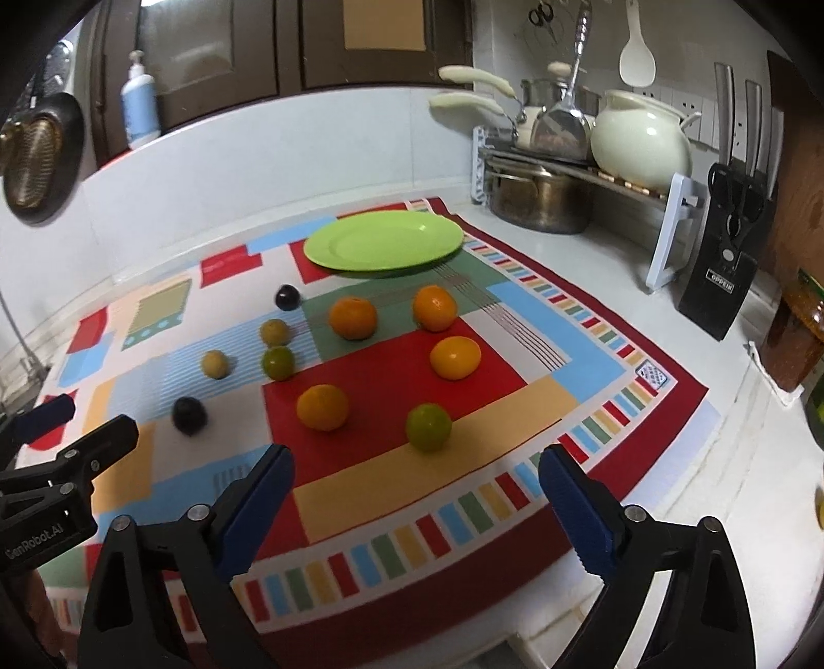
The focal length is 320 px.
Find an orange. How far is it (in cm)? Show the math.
Position in the image: (322, 406)
Edges: (323, 384), (323, 432)
Span in the image = 432 - 384 = 48 px
True span ≈ 3.1 cm
Distance = focal length · true span / span in the image = 320 · 3.1 / 48 = 20.7 cm
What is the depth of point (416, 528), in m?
0.157
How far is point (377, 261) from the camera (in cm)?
38.8
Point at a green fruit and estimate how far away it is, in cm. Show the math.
Position in the image: (428, 427)
Edges: (428, 403), (428, 452)
Span in the image = 452 - 403 = 49 px
True span ≈ 3.0 cm
Distance = focal length · true span / span in the image = 320 · 3.0 / 49 = 19.6 cm
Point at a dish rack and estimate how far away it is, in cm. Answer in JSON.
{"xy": [576, 170], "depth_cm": 35.6}
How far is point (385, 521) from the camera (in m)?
0.161
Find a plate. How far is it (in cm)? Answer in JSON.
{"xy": [383, 239], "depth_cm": 44.5}
